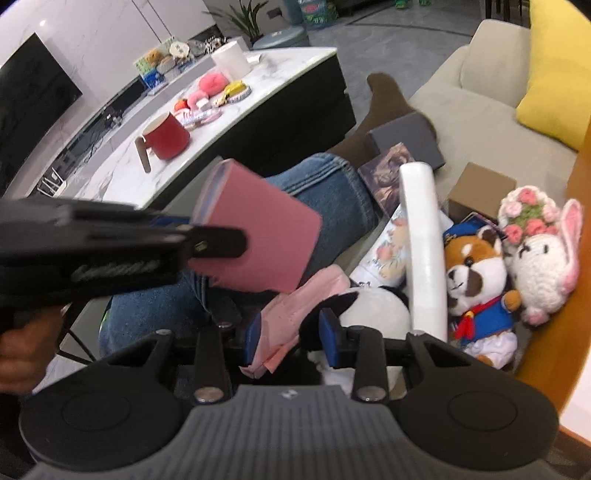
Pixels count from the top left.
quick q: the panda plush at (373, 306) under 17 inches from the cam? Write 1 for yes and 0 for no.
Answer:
1
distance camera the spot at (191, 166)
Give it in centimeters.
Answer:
approximately 57.1 centimeters
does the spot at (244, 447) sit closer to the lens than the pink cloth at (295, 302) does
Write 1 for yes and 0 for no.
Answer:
1
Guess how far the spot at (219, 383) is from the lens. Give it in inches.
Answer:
approximately 2.4 inches
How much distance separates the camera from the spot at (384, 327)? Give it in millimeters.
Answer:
approximately 180 millimeters
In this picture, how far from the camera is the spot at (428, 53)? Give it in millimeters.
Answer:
approximately 1228 millimeters
